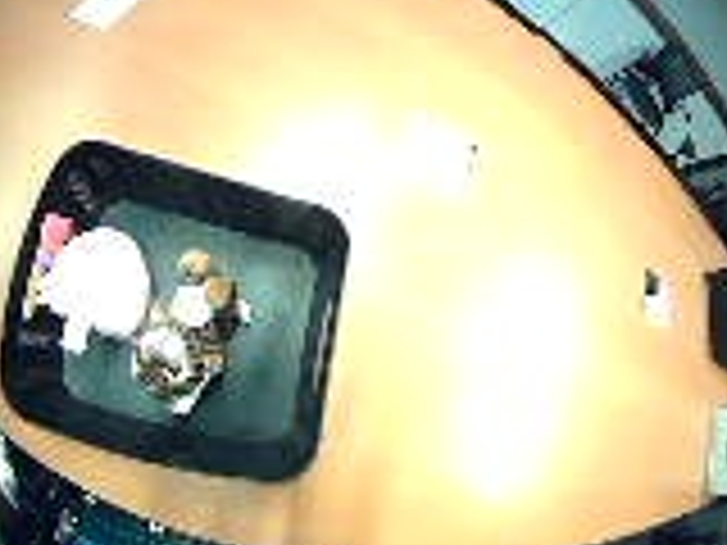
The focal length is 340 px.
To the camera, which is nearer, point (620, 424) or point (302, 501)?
point (302, 501)

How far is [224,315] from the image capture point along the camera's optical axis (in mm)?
402

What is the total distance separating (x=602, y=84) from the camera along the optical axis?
2.127 metres

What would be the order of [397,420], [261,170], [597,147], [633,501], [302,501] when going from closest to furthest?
[302,501], [397,420], [261,170], [633,501], [597,147]

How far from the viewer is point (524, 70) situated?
0.791m

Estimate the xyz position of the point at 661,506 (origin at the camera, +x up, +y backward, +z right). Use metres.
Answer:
(-0.693, -0.578, 0.793)

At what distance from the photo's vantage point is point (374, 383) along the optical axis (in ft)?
1.601

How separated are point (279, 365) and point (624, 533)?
903 mm

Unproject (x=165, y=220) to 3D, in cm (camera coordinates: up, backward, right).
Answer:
(7.1, -45.9, -28.0)

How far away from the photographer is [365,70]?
621 mm

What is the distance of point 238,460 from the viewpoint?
0.341 meters

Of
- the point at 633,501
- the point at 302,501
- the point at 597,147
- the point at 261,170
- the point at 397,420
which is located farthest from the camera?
the point at 597,147

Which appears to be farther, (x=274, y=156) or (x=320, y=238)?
(x=274, y=156)

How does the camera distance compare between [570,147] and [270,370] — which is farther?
[570,147]

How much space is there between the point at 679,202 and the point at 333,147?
1.359 metres

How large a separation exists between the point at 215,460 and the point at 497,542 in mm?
491

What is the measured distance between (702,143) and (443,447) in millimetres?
3699

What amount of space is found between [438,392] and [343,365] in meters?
0.158

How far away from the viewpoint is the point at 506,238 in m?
0.622

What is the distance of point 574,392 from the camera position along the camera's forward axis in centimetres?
58.3

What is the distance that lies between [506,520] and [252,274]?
585mm

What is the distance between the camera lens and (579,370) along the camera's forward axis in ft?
1.963

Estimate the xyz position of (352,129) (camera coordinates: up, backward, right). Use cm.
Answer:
(24.8, -58.1, -2.9)
